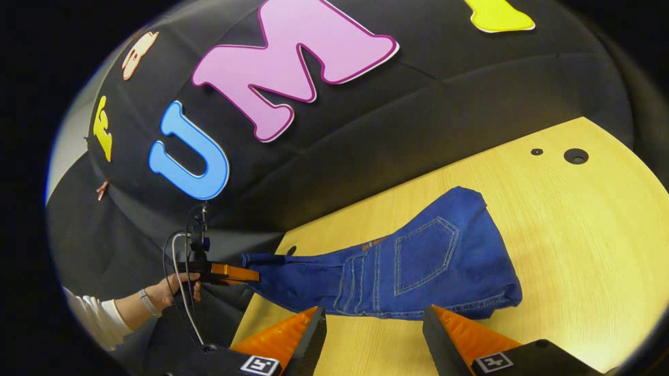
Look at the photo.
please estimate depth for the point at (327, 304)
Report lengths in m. 0.402 meters from the camera.
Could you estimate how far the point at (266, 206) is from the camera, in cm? Depth: 70.8 centimeters.
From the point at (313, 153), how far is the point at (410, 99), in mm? Best guess: 262 millimeters.
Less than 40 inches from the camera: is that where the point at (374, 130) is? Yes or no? Yes
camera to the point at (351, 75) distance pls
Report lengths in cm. Depth: 36.3 centimeters.
